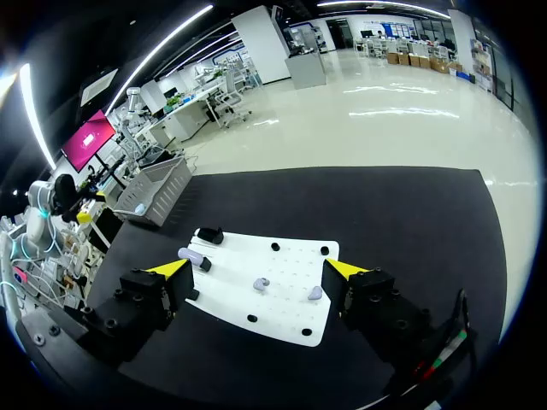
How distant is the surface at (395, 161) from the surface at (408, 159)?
14.6 centimeters.

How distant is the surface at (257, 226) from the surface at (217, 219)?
10.8 centimeters.

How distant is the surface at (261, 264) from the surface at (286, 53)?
535.4 centimeters.

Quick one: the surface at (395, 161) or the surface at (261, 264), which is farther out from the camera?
The surface at (395, 161).

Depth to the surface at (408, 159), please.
115.3 centimeters.

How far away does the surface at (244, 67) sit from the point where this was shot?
440.7 centimeters.

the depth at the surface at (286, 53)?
368.9 centimeters.

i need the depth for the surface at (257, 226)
33.9 centimeters.

